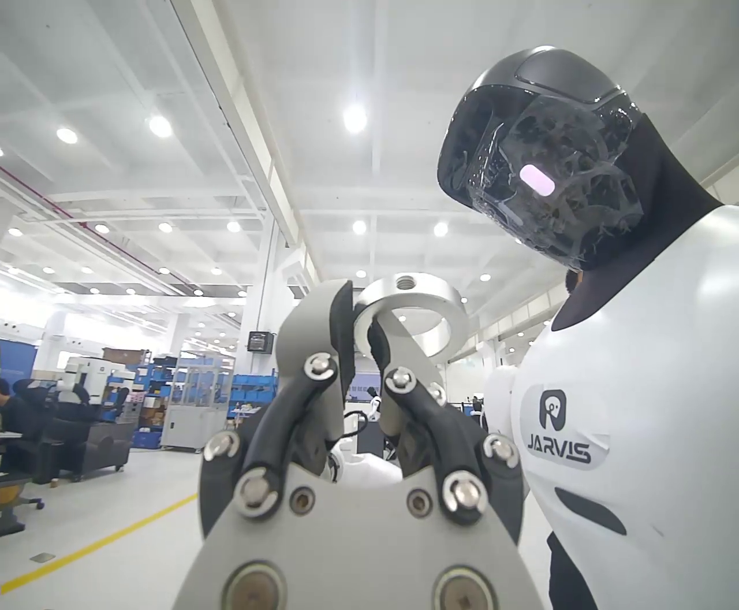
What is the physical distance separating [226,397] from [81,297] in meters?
5.249

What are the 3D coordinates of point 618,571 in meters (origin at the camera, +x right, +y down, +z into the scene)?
(0.176, 0.179, 0.162)

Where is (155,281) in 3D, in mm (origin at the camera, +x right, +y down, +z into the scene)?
(-5719, -758, 7476)

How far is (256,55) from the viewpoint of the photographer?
3407mm

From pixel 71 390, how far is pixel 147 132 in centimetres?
398.5

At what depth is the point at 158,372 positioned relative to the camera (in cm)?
573.1

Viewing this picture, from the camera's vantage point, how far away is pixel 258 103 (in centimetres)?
392.9

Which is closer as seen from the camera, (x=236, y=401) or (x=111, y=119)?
(x=111, y=119)

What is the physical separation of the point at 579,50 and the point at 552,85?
4851mm

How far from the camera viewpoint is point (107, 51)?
3120mm

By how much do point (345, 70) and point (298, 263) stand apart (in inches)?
146.94

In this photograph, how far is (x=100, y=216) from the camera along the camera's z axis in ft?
17.701

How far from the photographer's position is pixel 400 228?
242.58 inches

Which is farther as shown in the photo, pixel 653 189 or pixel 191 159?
pixel 191 159

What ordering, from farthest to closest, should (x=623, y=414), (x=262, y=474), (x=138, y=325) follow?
1. (x=138, y=325)
2. (x=623, y=414)
3. (x=262, y=474)

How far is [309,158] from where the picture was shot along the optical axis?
15.420ft

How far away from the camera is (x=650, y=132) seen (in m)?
0.218
